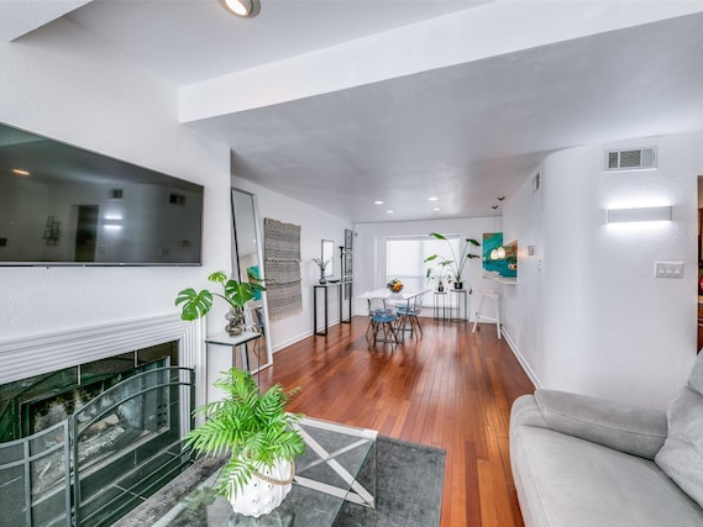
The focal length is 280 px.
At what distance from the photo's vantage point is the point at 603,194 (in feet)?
7.52

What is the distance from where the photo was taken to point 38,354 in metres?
1.42

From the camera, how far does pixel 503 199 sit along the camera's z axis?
445cm

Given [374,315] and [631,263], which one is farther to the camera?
[374,315]

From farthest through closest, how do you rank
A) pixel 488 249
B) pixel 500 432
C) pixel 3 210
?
pixel 488 249 > pixel 500 432 > pixel 3 210

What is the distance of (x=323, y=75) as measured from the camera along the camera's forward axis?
5.58 feet

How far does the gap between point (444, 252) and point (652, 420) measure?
555cm

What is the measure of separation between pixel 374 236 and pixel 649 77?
18.9ft

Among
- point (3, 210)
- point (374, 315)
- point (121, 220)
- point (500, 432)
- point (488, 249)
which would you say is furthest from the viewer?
point (488, 249)

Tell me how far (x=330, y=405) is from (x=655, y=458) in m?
2.17

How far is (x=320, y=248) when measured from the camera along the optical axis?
5.58 metres

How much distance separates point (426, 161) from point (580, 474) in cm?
258

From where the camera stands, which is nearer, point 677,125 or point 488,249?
point 677,125

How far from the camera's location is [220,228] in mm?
2506

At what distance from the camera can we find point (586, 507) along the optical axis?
93cm

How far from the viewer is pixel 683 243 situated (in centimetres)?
211

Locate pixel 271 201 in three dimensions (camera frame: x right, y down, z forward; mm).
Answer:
(-1165, -908, 4166)

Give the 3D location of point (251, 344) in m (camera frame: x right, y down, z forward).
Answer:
(-1.22, 1.00, 3.50)

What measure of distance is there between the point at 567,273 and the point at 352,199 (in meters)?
3.11

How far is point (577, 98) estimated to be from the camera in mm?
1673

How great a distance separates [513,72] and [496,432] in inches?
98.3

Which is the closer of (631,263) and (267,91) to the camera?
(267,91)

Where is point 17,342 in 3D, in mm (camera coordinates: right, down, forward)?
(-1522, 362, 1341)
